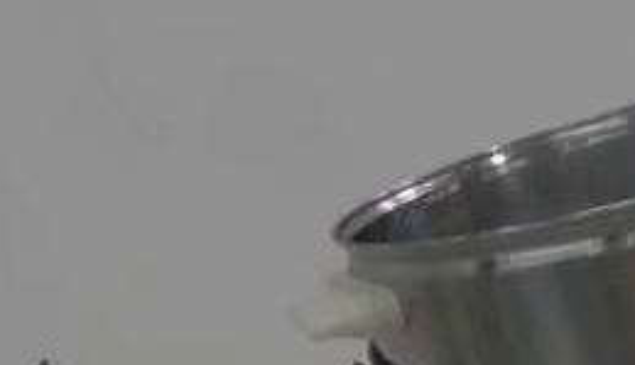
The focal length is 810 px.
Q1. Can you estimate how far the surface at [361, 45] is from the surface at [126, 270] in cm?
A1. 23.8

Q2. How far from the surface at [520, 170] is the surface at [557, 251] in cm?
A2. 24.9

Q3. How far do you reckon the surface at [28, 282] is from the surface at [111, 339] in cm?
A3. 7.5

Q4. Range to the surface at [28, 282] in cm?
A4. 56.0

